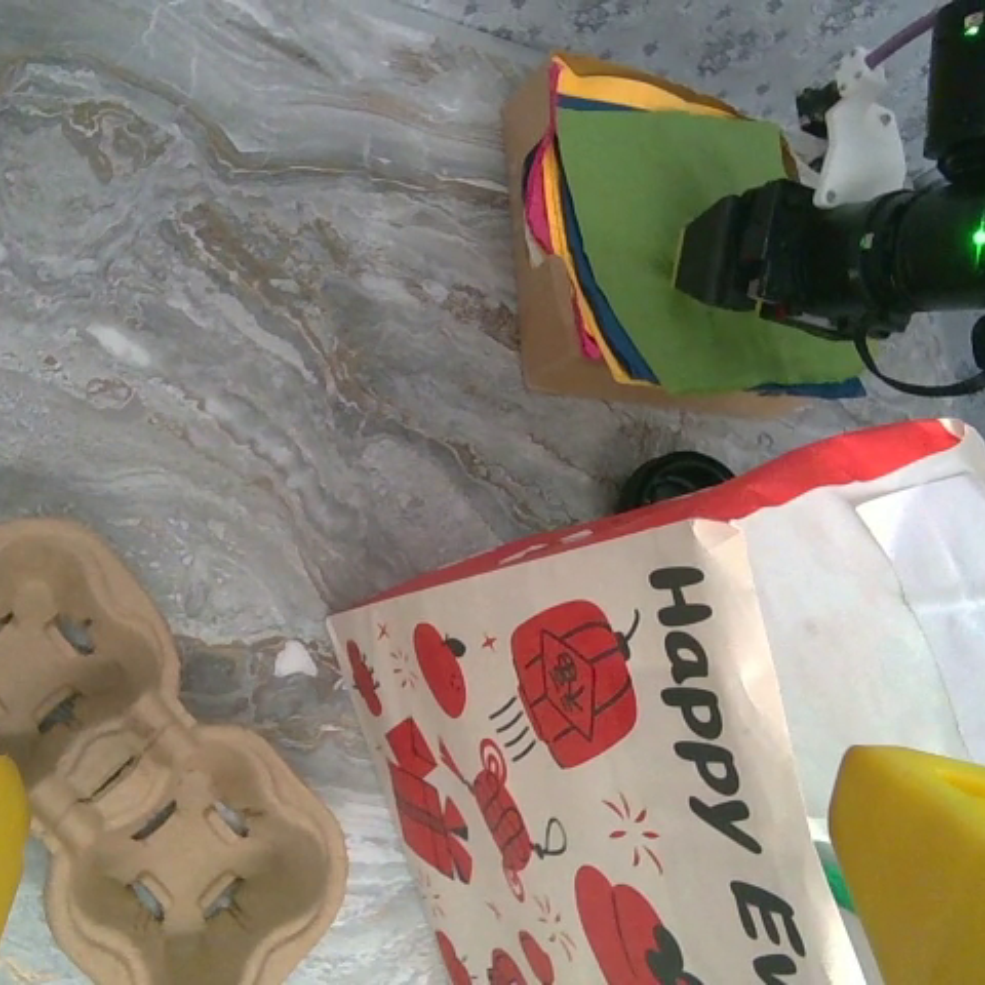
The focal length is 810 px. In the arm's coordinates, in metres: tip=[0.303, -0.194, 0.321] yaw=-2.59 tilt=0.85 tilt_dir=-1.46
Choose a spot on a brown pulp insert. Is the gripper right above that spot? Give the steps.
Brown pulp insert: at (200, 867)
Going straight down, the gripper lands at: (143, 760)
Gap right in the picture ≈ 0.033 m
Gap up in the picture ≈ -0.046 m
Picture right, in the arm's axes = (cos(yaw), sin(yaw)) = (cos(-2.59), sin(-2.59)) = (-0.852, -0.524)
Picture up, in the arm's axes = (-sin(yaw), cos(yaw)) = (0.524, -0.852)
Move = gap right × picture right + gap up × picture up = 0.033 × (-0.852, -0.524) + (-0.046) × (0.524, -0.852) = (-0.052, 0.022) m
Goal = tip + move = (0.303, -0.194) + (-0.052, 0.022) = (0.251, -0.172) m
Distance to move = √((-0.052)² + 0.022²) = 0.056 m
Lined up (within 0.02 m)? 0.056 ≥ 0.02, so no
